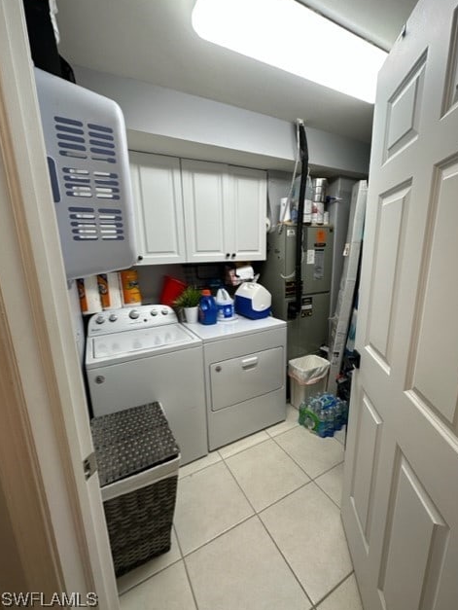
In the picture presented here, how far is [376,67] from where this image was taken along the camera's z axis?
1.31 meters

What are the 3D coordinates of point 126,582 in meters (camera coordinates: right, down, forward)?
(-0.46, 1.26, 1.10)

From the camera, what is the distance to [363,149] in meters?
2.16

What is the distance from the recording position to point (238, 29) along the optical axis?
1.07 metres

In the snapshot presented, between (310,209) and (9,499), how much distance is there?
2.37 metres

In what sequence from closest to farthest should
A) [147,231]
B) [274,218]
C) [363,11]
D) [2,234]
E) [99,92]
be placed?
[2,234], [363,11], [99,92], [147,231], [274,218]

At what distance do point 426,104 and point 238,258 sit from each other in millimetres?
1562

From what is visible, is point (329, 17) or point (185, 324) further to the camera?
point (185, 324)

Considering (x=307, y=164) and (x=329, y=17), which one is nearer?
(x=329, y=17)

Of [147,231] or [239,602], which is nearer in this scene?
[239,602]

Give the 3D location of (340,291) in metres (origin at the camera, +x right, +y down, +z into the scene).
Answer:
(1.07, -0.13, 2.31)

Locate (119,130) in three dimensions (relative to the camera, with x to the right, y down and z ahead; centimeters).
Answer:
(-31, -49, 68)

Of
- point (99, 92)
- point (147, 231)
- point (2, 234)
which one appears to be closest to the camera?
point (2, 234)

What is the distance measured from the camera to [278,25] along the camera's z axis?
1.06 m

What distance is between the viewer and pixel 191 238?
74.7 inches

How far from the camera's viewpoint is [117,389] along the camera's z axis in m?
1.38

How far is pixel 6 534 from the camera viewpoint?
1.55ft

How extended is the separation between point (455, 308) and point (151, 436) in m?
1.25

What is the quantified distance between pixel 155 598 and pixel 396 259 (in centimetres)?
167

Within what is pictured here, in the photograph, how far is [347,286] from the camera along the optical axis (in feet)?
6.73

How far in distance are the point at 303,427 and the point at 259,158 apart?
2.16 meters

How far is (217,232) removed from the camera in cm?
198

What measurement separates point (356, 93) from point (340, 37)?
1.36 ft
